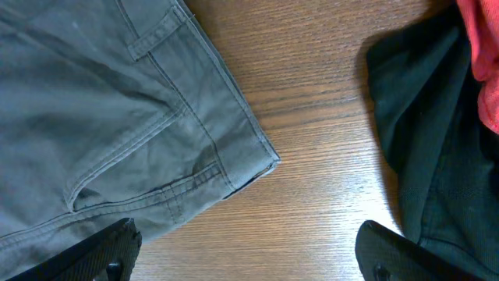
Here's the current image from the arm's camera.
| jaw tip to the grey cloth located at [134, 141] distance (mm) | 128 |
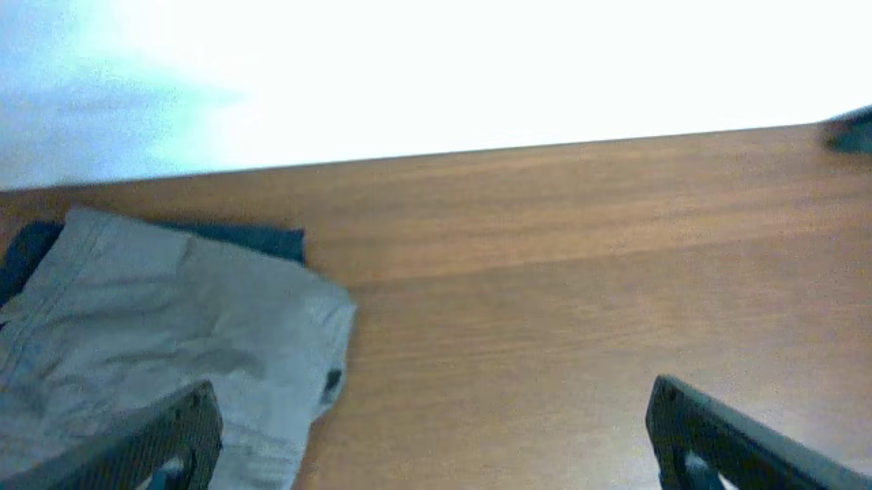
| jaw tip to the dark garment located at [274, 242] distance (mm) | 383 |
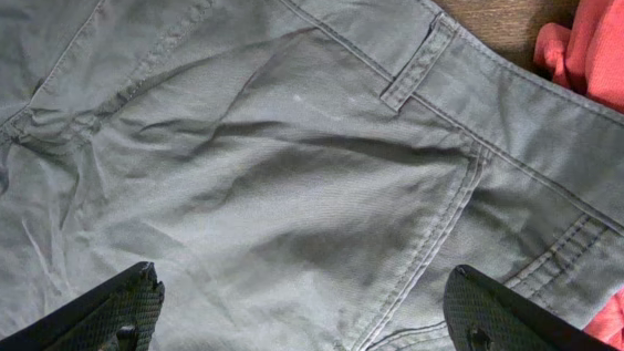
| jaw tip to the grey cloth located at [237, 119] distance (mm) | 123 |
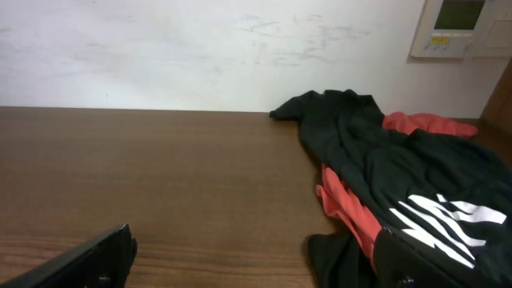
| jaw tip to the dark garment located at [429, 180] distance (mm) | 344 |
